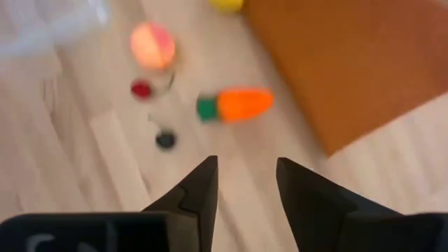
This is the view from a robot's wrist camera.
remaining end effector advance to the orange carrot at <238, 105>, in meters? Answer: 0.168
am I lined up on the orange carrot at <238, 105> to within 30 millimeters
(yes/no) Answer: Yes.
